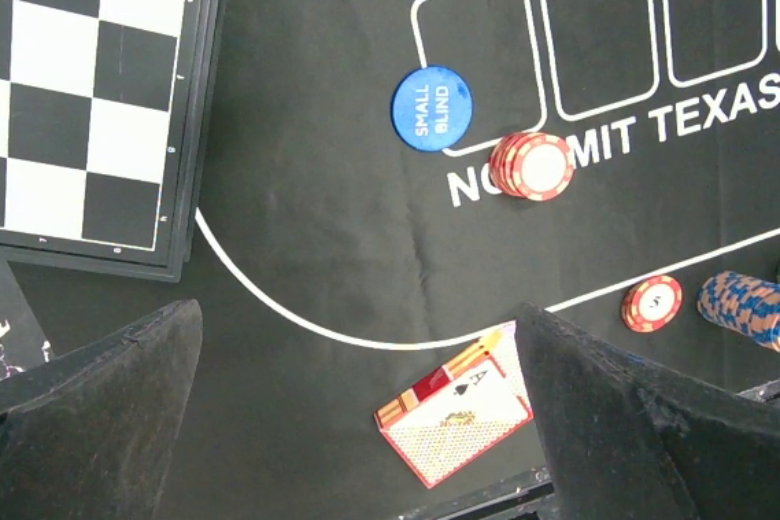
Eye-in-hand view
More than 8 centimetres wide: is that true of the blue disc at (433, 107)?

no

